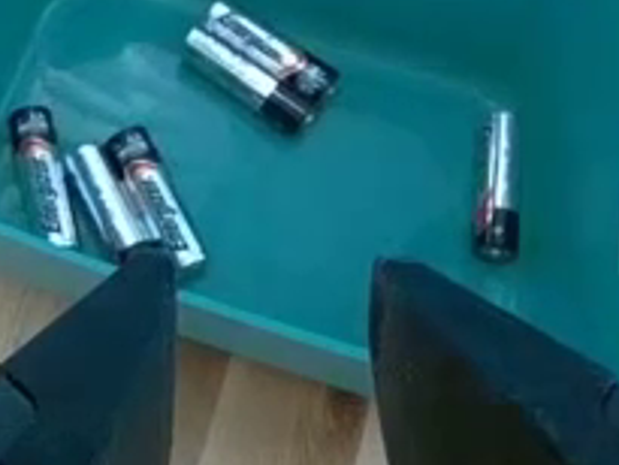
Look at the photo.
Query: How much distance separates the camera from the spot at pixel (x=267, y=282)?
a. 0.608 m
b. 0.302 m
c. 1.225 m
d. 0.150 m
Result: b. 0.302 m
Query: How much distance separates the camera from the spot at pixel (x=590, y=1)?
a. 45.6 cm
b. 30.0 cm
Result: b. 30.0 cm
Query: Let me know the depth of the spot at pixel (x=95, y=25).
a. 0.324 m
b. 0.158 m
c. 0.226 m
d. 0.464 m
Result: a. 0.324 m
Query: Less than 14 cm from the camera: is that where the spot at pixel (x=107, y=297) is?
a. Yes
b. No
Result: a. Yes
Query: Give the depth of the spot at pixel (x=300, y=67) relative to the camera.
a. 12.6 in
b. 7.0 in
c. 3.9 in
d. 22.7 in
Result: a. 12.6 in
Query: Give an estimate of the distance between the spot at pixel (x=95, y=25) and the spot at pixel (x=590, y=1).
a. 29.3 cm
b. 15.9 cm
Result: b. 15.9 cm
